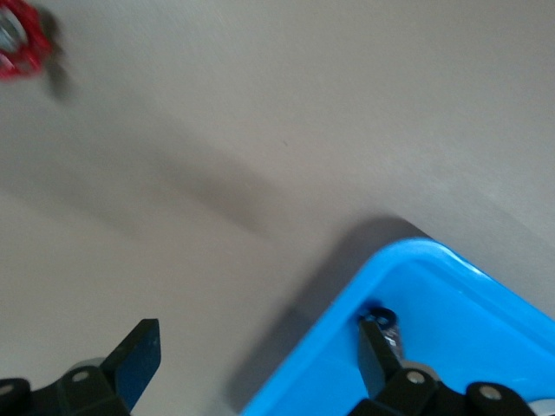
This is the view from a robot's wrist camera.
Check which of the point at (x=186, y=134) and the point at (x=486, y=318) is farther from the camera.
the point at (x=486, y=318)
Quick check: how far is the point at (x=196, y=172) from the point at (x=486, y=318)? Roughly is fine.
roughly 247 mm
Tell me how far into the scene the point at (x=163, y=237) sits, measured from the camera. Roughly is fine.
roughly 248 mm
What's the distance to the point at (x=196, y=172) from the camera position? Roughly is fine.
roughly 233 mm
What is the true 3D distance from the point at (x=163, y=237) to the point at (x=186, y=134)? Roughly is fine.
roughly 77 mm
The point at (x=218, y=74) is less than 320 mm from camera, true? Reply YES or NO.
YES
distance from camera to the point at (x=269, y=197)? Roughly is fine.
roughly 238 mm
How far is the point at (x=512, y=172) from me, looking through this camera? Roughly is fine.
roughly 231 mm
